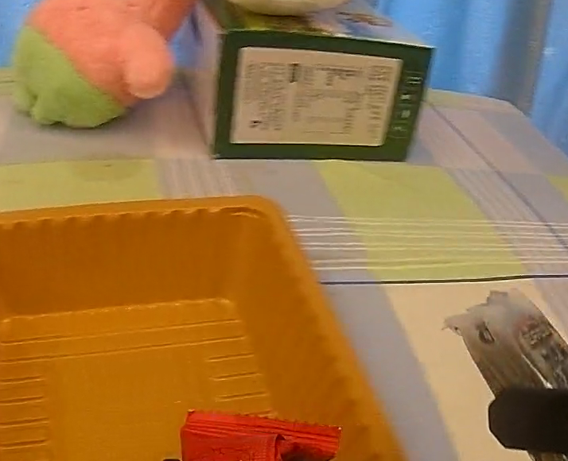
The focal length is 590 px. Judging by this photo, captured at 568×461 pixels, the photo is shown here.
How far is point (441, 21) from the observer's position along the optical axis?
2.894 ft

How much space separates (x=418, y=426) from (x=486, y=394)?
6.2cm

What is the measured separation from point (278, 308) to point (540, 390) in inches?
8.04

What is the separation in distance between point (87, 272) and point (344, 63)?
0.302 m

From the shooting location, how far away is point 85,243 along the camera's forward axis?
35.3cm

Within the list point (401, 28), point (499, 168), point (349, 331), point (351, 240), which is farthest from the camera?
point (499, 168)

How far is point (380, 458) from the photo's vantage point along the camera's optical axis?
0.805 feet

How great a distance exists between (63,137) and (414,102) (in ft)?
1.118

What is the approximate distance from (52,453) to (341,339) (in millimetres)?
166

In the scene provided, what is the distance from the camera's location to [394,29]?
0.573 metres

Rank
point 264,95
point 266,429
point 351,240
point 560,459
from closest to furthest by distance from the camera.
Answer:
point 266,429
point 560,459
point 351,240
point 264,95

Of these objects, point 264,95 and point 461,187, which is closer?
point 264,95

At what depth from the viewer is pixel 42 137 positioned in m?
0.544

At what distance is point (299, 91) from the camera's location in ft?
1.746

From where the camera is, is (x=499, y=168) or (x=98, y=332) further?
(x=499, y=168)

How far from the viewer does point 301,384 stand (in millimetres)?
313

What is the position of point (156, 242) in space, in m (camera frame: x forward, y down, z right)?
(0.368, 0.006, -0.080)

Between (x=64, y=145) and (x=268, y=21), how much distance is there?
0.726 feet

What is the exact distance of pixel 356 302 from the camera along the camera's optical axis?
0.423 metres

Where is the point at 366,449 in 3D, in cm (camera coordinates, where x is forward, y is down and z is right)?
(25.5, 9.8, 3.8)

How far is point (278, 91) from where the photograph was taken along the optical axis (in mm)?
527

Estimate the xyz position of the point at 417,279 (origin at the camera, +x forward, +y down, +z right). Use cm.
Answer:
(45.5, 3.6, 10.4)

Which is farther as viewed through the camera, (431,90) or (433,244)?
(431,90)
